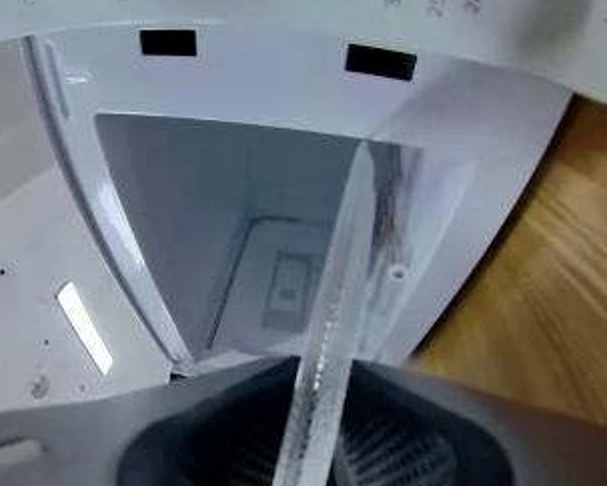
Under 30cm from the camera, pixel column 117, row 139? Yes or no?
yes

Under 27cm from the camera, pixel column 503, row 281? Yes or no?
yes

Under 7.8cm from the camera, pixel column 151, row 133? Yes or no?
no

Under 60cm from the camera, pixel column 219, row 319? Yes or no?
yes

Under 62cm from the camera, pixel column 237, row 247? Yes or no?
yes

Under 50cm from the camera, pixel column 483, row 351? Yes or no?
yes

